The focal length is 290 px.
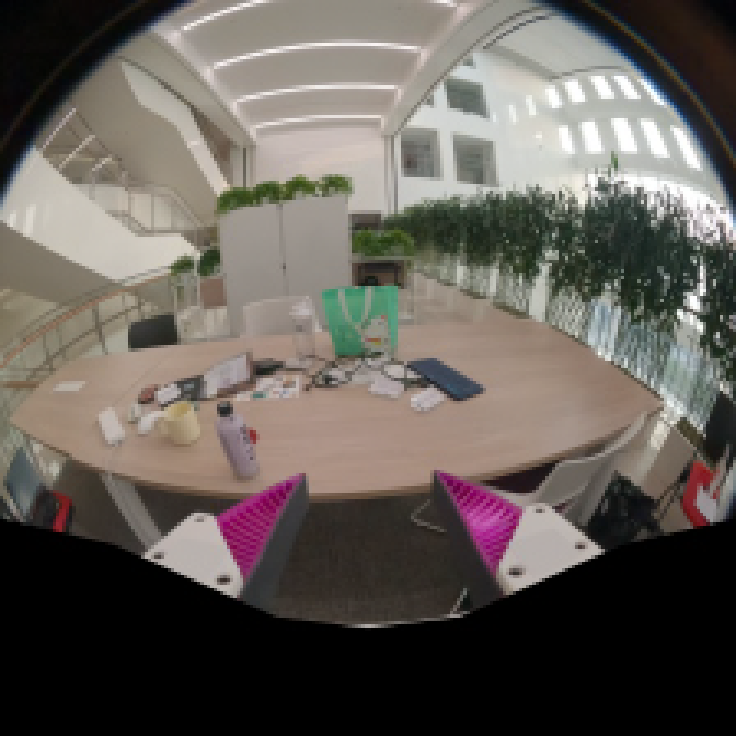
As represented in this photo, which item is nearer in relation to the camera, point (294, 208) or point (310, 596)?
point (310, 596)

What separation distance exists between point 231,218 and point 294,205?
0.770 metres

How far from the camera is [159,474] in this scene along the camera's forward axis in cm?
50.7

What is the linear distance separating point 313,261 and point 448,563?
3.161m

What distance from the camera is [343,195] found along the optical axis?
9.522 ft

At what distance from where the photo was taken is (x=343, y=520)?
1.534m

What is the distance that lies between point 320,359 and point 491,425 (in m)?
0.674

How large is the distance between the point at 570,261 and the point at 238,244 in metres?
3.601

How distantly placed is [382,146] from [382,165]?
0.622 m

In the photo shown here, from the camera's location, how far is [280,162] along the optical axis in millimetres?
5618

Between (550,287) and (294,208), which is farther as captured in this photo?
(294,208)

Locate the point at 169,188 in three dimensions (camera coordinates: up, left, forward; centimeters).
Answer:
(376.7, 425.8, 396.4)

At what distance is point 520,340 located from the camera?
1281 millimetres

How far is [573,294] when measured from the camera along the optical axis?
2165 mm

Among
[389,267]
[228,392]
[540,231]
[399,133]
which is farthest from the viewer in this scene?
[399,133]

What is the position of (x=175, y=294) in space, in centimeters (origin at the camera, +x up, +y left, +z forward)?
(99.0, 265.6, 317.5)

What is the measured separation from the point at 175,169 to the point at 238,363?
6.101m

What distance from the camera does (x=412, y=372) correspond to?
97.8 cm

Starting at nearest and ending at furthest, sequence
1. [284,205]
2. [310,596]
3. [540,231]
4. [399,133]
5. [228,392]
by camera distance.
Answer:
[228,392]
[310,596]
[540,231]
[284,205]
[399,133]

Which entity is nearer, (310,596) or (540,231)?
(310,596)

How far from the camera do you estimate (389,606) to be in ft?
3.333

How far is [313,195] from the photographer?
293.2 cm

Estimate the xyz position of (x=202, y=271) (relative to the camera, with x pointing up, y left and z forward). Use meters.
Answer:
(1.233, 2.170, 3.105)
